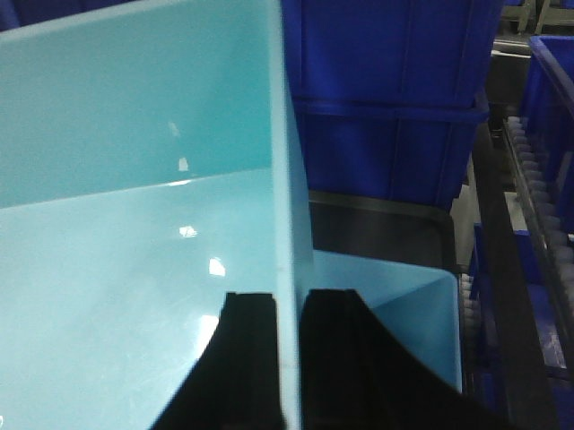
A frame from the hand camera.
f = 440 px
Question: what's the gap in depth from the surface at x=290, y=331 to the pale bin @ x=135, y=270
Use cm.
Answer: ~13.5cm

Question: what's the gap in depth from the surface at x=138, y=130 to the surface at x=494, y=226
Use cm.
Answer: ~42.9cm

Question: what's the gap in depth from the surface at x=389, y=395 to the surface at x=239, y=310
Use cm.
Answer: ~3.1cm

Question: what's the gap in depth from the surface at x=304, y=335 to the surface at x=317, y=78
Use cm.
Answer: ~51.3cm

